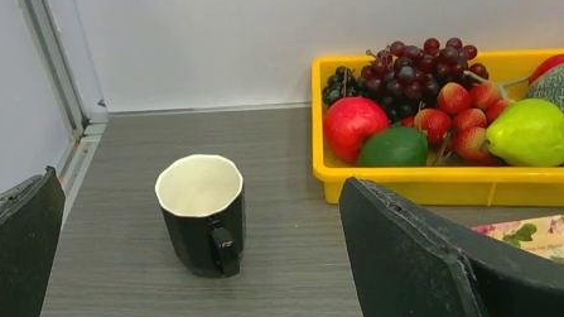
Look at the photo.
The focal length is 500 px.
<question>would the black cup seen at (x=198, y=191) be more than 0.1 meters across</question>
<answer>nope</answer>
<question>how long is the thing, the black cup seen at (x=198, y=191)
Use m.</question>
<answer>0.120 meters.</answer>
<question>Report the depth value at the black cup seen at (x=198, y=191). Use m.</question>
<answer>0.510 meters, roughly.</answer>
